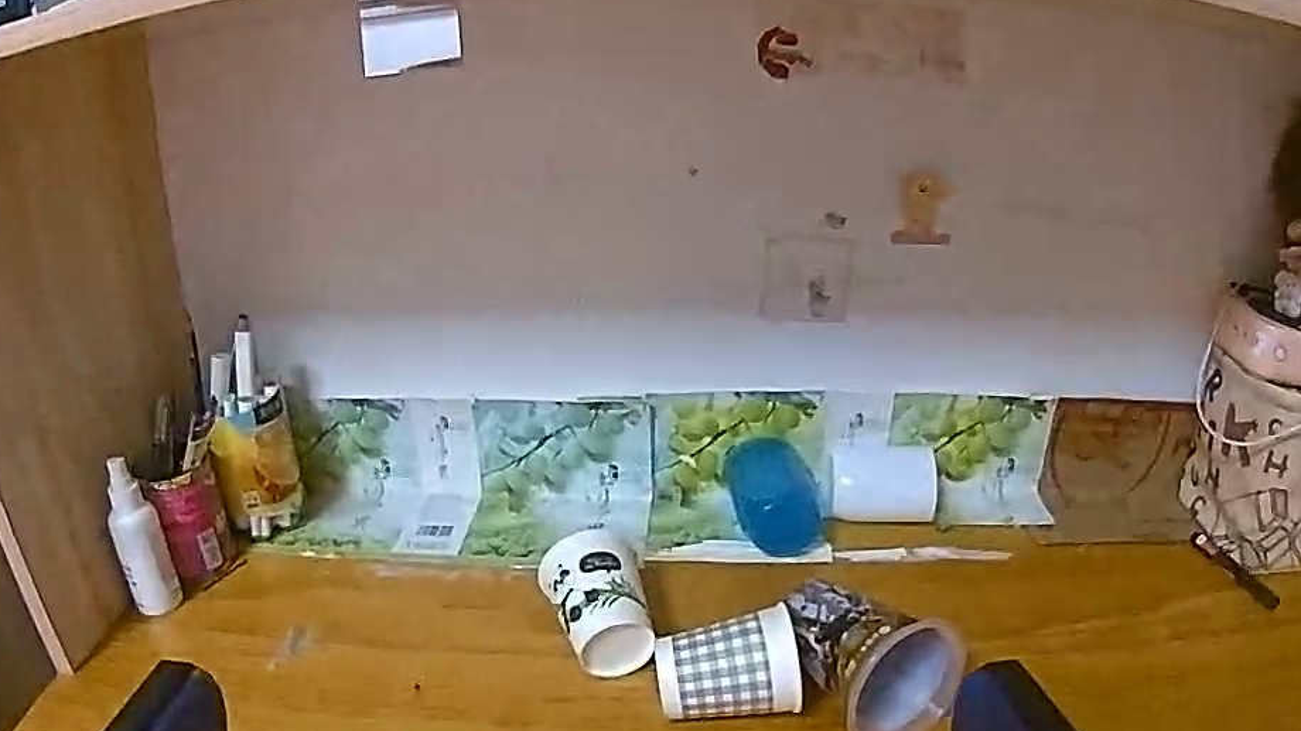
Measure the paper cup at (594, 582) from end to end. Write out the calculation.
True size ≈ 10.7 cm
Opposite edges: (569, 535), (640, 668)
Apparent size = sqrt((640 - 569)^2 + (668 - 535)^2) = 151 px
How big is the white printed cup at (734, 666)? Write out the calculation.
True size ≈ 8.7 cm
Opposite edges: (656, 679), (797, 656)
Apparent size = sqrt((797 - 656)^2 + (679 - 656)^2) = 143 px
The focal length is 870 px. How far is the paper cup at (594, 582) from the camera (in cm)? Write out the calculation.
Depth = focal length * true size / apparent size = 870 * 10.7 / 151 = 61.6 cm
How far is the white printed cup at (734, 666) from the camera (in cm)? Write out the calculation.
Depth = focal length * true size / apparent size = 870 * 8.7 / 143 = 52.9 cm
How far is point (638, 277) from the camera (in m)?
0.713
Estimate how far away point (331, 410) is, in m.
0.797
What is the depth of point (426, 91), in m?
0.664
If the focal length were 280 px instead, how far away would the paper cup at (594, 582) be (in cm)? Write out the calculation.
Depth = focal length * true size / apparent size = 280 * 10.7 / 151 = 19.8 cm
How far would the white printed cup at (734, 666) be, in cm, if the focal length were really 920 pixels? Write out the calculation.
Depth = focal length * true size / apparent size = 920 * 8.7 / 143 = 56.0 cm
